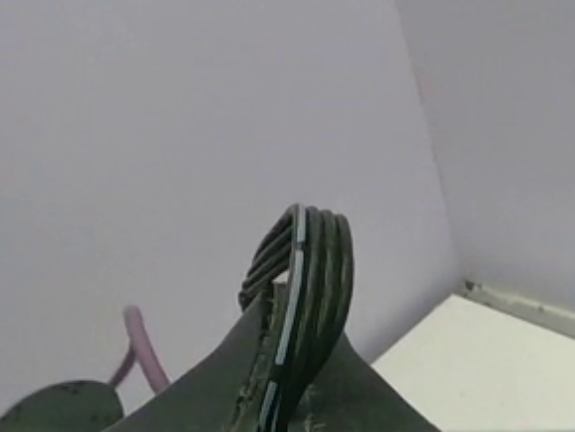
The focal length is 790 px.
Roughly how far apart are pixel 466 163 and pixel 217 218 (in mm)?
295

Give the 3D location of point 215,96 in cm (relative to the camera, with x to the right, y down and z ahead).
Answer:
(-6.4, -10.7, 69.8)

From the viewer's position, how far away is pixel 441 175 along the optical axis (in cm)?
89.3

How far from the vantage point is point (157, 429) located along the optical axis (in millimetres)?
81

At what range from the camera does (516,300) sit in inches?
35.80

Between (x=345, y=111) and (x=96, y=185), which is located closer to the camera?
(x=96, y=185)

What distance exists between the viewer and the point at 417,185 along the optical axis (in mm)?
884

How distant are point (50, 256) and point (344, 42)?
1.132 ft

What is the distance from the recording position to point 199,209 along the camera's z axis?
71.6cm

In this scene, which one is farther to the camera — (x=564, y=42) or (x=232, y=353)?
(x=564, y=42)

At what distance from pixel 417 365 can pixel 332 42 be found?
1.218ft

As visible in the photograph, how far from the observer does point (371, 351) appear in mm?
902

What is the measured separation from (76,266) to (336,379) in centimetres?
58.8

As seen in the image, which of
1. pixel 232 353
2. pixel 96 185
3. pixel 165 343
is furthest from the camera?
pixel 165 343

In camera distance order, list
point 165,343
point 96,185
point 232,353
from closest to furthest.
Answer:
point 232,353
point 96,185
point 165,343

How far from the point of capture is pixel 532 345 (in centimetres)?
85.0

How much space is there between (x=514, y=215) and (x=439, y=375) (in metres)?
0.193

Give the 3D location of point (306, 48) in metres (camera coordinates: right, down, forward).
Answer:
(0.019, -0.160, 0.745)

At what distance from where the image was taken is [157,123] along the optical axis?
26.39 inches

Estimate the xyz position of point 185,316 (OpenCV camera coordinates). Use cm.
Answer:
(-9.4, 9.3, 73.5)

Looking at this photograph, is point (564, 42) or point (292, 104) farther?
point (292, 104)

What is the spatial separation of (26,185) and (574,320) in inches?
23.08

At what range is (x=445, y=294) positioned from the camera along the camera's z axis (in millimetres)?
959
